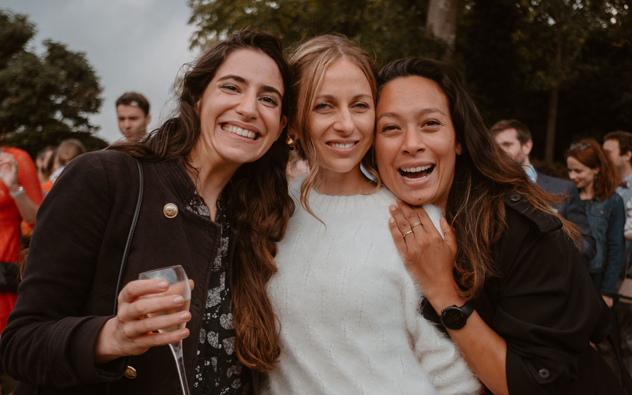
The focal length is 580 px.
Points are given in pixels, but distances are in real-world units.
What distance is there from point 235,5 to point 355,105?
39.2ft

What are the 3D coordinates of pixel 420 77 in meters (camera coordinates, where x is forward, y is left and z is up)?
(2.39, -0.43, 0.50)

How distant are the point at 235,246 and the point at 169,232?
1.04 feet

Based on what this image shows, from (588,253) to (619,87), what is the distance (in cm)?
1825

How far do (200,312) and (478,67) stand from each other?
53.9ft

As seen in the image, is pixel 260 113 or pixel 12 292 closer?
pixel 260 113

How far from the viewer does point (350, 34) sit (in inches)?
530

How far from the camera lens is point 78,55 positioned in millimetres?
32071

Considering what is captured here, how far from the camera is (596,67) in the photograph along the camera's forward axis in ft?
70.9

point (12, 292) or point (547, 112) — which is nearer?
point (12, 292)

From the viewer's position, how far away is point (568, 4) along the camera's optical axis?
16652mm

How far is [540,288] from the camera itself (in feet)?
6.68

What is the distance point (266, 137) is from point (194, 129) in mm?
268

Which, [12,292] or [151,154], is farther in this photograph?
[12,292]

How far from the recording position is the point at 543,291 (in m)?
2.03

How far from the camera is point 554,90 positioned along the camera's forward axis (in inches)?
839

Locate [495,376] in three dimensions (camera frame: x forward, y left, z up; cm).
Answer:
(202, -63, -63)

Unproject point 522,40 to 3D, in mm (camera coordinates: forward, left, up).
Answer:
(18302, -6470, 4942)

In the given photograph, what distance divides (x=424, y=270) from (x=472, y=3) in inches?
631

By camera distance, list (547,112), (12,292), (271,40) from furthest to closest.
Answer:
(547,112), (12,292), (271,40)

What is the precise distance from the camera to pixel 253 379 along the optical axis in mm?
2042

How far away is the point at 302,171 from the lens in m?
3.26

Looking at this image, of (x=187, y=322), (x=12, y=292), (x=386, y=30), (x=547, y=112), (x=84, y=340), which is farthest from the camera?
(x=547, y=112)
